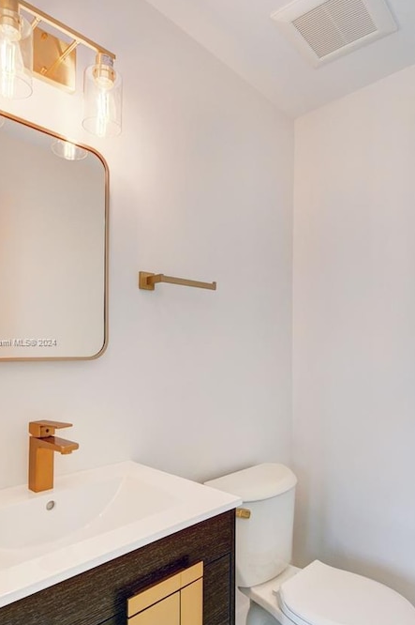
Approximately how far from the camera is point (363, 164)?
1954 millimetres

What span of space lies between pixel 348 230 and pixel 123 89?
1.12 m

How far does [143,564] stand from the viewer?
0.89m

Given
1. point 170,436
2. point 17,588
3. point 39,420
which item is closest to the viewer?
point 17,588

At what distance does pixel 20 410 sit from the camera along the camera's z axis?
1.15 m

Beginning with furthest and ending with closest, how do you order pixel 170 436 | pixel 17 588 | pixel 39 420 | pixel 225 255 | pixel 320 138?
pixel 320 138
pixel 225 255
pixel 170 436
pixel 39 420
pixel 17 588

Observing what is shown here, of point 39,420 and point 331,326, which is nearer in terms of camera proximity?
point 39,420

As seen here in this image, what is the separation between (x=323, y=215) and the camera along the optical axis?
2089 millimetres

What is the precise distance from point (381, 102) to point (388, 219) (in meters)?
0.52

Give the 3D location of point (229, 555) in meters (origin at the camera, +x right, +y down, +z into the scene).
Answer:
(0.06, 0.65, 1.10)

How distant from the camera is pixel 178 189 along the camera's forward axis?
1.62 m

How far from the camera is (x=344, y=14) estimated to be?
1568 millimetres

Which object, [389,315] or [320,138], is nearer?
[389,315]

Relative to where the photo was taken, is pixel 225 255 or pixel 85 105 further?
pixel 225 255

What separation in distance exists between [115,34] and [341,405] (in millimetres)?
1682

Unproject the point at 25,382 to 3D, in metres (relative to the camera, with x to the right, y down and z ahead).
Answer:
(-0.48, 0.19, 1.16)

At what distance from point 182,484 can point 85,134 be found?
41.9 inches

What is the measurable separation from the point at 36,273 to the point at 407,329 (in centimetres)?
143

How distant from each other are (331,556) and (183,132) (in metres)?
1.95

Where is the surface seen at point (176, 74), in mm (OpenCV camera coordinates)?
(-109, -871, 1654)

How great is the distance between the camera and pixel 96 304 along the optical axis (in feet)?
4.35

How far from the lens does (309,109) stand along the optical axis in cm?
216

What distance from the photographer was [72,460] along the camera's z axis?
124 centimetres
